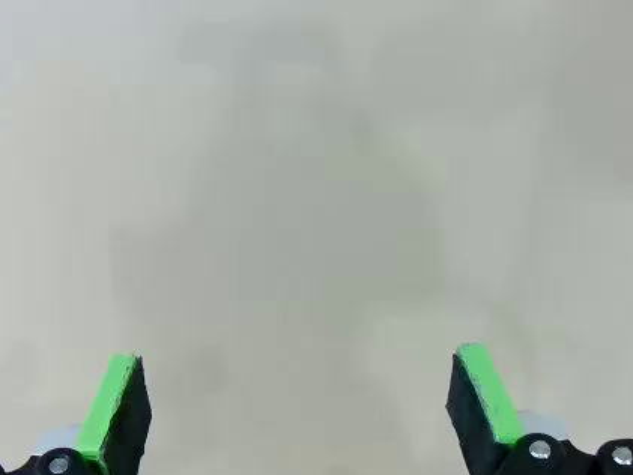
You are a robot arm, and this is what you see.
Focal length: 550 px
Could you work out the distance between the surface at <263, 313> and the surface at <608, 110>? In centimeters, please. Return JSON. -> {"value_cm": 20.1}
Please report the distance between the lens and the surface at <278, 355>. In centimeters, please. Return JSON. -> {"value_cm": 25.4}
What is the distance between the camera and the surface at <283, 166>? In centimeters, please. Return JSON. -> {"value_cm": 26.0}
